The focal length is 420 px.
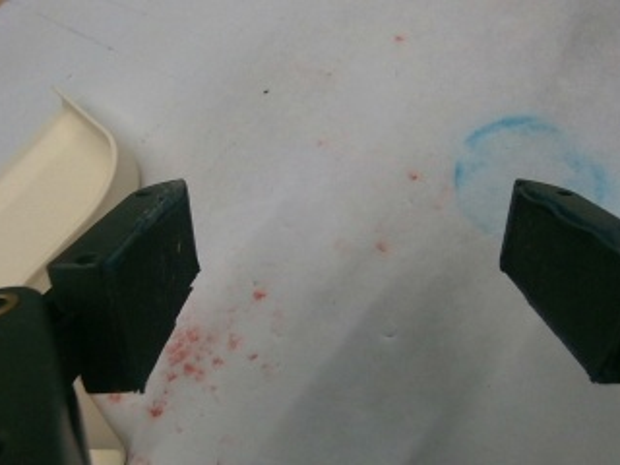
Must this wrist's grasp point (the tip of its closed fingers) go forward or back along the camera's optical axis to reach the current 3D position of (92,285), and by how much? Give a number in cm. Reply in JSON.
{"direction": "back", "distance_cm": 3.8}

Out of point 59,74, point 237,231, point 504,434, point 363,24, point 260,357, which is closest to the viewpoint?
point 504,434

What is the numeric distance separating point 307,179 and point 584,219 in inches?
4.10

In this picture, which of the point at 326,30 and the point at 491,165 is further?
the point at 326,30

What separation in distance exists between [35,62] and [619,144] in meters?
0.316

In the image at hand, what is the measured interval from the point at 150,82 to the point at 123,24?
66 mm

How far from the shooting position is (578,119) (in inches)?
5.46

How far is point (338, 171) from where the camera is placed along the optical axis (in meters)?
0.161

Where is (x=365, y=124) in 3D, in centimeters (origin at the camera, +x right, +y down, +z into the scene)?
(2.2, -4.3, 16.7)

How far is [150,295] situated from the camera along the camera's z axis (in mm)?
83

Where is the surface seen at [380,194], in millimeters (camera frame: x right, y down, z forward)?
(26, -14, 150)

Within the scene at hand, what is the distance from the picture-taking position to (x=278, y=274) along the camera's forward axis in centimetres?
14.9

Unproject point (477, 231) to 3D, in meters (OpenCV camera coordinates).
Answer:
(0.054, 0.000, 0.133)

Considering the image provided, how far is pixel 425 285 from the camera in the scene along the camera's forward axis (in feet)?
0.429

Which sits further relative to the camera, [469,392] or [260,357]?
[260,357]

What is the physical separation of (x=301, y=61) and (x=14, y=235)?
0.156 meters

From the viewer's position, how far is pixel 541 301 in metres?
0.087

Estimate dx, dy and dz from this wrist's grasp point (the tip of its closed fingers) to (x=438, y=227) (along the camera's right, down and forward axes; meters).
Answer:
(0.033, 0.003, 0.030)

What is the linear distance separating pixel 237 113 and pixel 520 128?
118mm

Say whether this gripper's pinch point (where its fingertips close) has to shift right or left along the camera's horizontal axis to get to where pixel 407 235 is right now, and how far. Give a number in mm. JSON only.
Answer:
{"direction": "right", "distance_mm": 24}

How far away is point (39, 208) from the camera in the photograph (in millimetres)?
202

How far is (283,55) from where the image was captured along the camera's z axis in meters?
0.200

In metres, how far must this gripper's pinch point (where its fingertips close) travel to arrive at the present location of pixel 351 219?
0.042

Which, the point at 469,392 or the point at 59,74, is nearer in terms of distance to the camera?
the point at 469,392

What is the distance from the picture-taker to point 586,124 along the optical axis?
0.137 metres

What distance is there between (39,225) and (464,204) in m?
0.185

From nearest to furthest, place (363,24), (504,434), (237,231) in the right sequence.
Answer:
(504,434) < (237,231) < (363,24)
